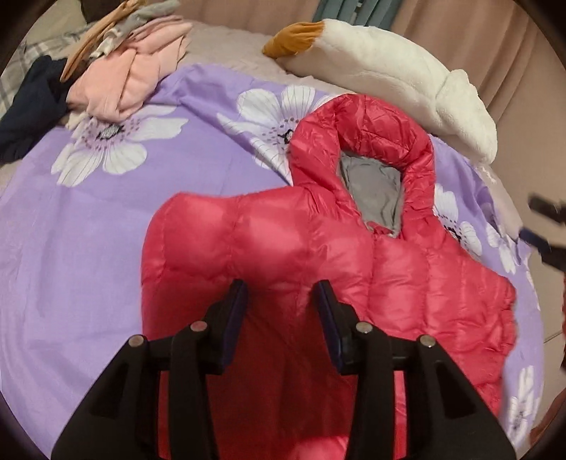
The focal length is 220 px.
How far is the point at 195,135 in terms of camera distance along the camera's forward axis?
0.258 meters

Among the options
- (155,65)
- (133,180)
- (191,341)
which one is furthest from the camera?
(155,65)

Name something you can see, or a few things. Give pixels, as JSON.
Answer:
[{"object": "bed", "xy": [88, 247]}]

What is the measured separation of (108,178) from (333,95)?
0.352 metres

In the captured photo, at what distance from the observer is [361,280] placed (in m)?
0.135

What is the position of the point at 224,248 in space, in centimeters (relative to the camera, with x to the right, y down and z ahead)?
(-3.4, 1.0, 12.6)

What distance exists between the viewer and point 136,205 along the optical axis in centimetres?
17.8

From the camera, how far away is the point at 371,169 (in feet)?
0.931

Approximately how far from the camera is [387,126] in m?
0.263

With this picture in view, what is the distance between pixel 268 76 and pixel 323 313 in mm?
393

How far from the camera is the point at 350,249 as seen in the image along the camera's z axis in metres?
0.140

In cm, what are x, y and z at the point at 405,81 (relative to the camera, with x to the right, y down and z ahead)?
(23.5, -28.7, 28.9)

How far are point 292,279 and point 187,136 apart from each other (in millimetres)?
240

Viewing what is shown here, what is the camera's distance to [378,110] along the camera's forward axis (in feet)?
0.847

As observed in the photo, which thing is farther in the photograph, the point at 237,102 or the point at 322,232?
the point at 237,102

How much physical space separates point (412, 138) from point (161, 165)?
346mm

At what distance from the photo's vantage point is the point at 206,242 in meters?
0.124

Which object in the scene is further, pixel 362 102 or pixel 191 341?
pixel 362 102
